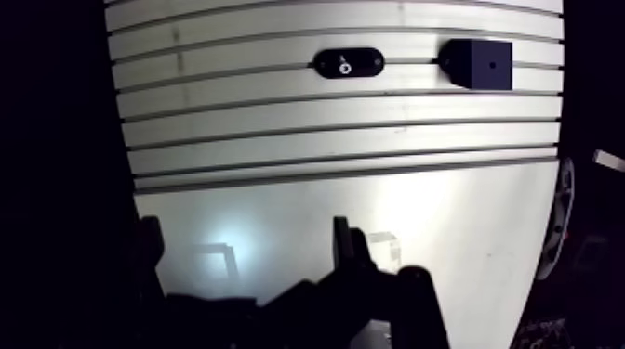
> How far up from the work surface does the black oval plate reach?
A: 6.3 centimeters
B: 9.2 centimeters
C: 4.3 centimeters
C: 4.3 centimeters
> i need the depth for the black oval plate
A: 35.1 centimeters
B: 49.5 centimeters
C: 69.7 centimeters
B: 49.5 centimeters
